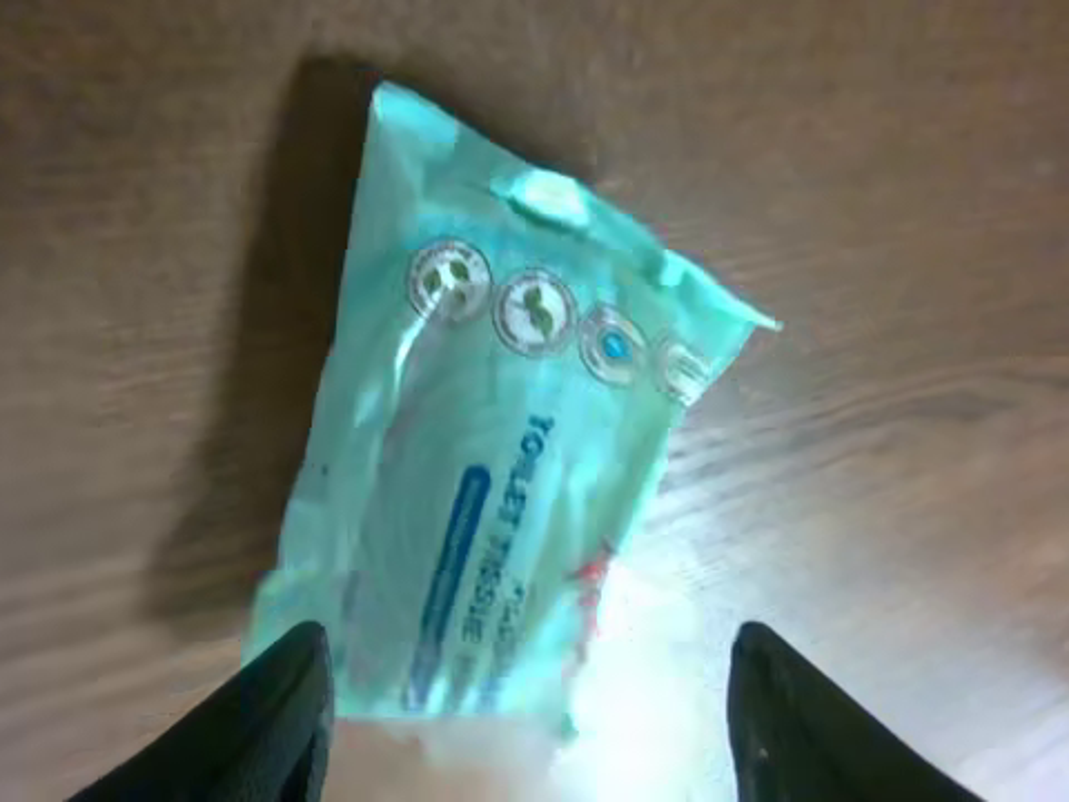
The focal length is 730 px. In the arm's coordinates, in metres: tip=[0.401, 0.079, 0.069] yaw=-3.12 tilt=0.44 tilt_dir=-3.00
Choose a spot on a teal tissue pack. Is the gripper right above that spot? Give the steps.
Teal tissue pack: at (493, 480)
Going straight down, the gripper lands at: (436, 536)
Gap right in the image ~ 0.010 m
Gap up in the image ~ 0.010 m
Image right, in the arm's axes = (cos(yaw), sin(yaw)) = (cos(-3.12), sin(-3.12)) = (-1.000, -0.022)
Image up, in the arm's axes = (-sin(yaw), cos(yaw)) = (0.022, -1.000)
Move = gap right * image right + gap up * image up = 0.010 * (-1.000, -0.022) + 0.010 * (0.022, -1.000) = (-0.010, -0.010) m
Target = tip + move = (0.401, 0.079) + (-0.010, -0.010) = (0.391, 0.069) m
Length of the move = sqrt((-0.010)**2 + (-0.010)**2) = 0.014 m
Lined up (within 0.02 m)? 0.014 < 0.02, so yes
